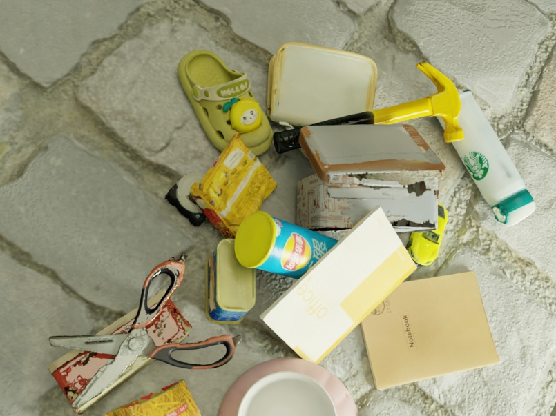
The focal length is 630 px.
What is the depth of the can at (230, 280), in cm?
84.5
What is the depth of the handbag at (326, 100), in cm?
97.4
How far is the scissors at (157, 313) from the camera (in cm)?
74.5
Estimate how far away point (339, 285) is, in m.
0.83
